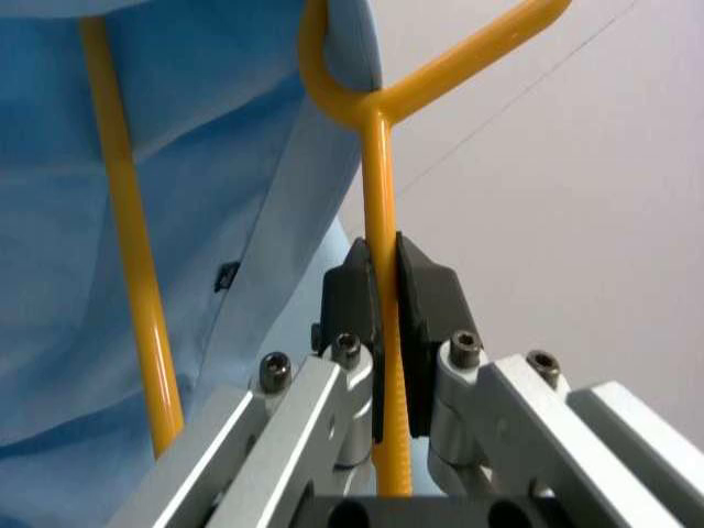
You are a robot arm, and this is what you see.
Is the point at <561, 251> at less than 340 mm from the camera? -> No.
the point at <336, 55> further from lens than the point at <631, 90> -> No.
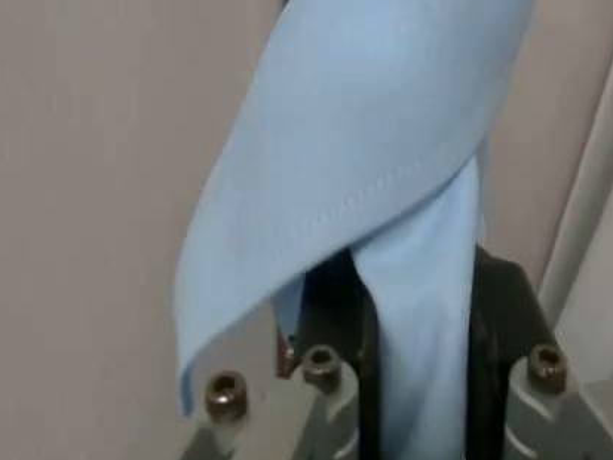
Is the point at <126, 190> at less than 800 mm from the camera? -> Yes.
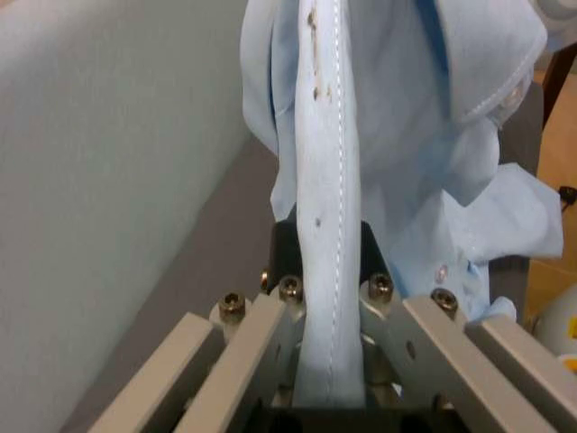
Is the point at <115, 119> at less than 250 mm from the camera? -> No.
